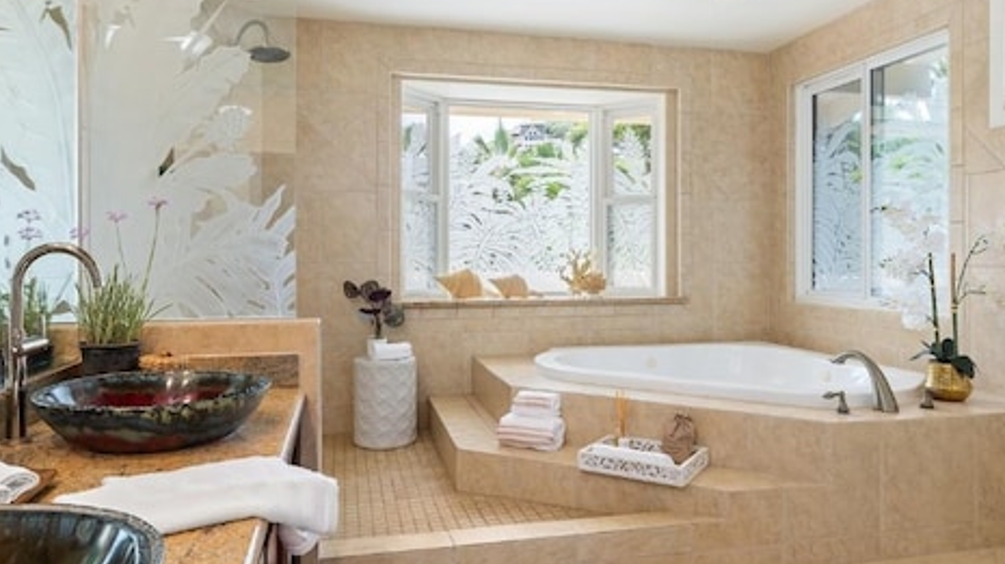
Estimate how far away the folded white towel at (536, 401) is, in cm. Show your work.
Endpoints: (512, 397), (562, 403)
True size ≈ 21.8 cm
Size in the image = √((562 − 512)² + (403 − 397)²) = 50 px
Focal length ≈ 660 px
Depth = focal length × true size ÷ size in the image = 660 × 21.8 ÷ 50 = 287.8 cm
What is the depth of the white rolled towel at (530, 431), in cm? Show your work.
Endpoints: (496, 429), (564, 435)
True size ≈ 29.1 cm
Size in the image = √((564 − 496)² + (435 − 429)²) = 68 px
Depth = focal length × true size ÷ size in the image = 660 × 29.1 ÷ 68 = 282.4 cm
